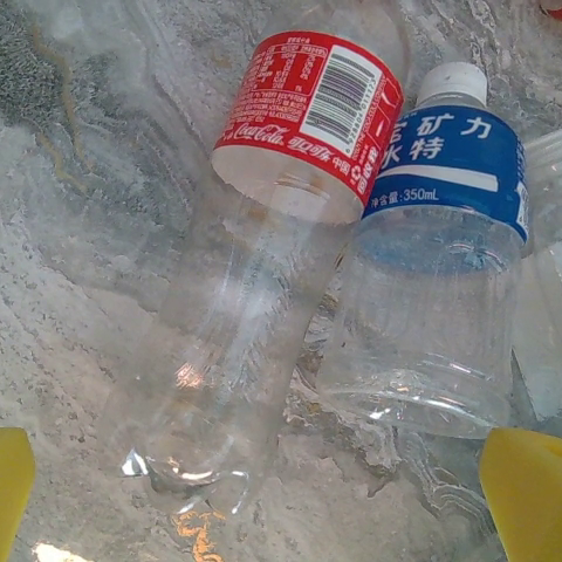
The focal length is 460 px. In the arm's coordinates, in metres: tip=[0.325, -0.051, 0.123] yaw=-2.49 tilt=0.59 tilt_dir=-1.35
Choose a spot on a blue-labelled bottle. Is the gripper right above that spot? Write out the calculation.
Blue-labelled bottle: pixel (431, 269)
Where the gripper would land: (187, 383)
Error right in the picture ≈ 0.075 m
Error up in the picture ≈ 0.044 m
Picture right, in the arm's axes = (cos(yaw), sin(yaw)) = (cos(-2.49), sin(-2.49)) = (-0.795, -0.606)
Picture up, in the arm's axes = (-sin(yaw), cos(yaw)) = (0.606, -0.795)
Move = error right · picture right + error up · picture up = 0.075 · (-0.795, -0.606) + 0.044 · (0.606, -0.795) = (-0.033, -0.080) m
New position = tip + move = (0.325, -0.051) + (-0.033, -0.080) = (0.292, -0.131) m
Distance to move = √((-0.033)² + (-0.080)²) = 0.087 m
Lined up (within 0.02 m)? 0.087 ≥ 0.02, so no
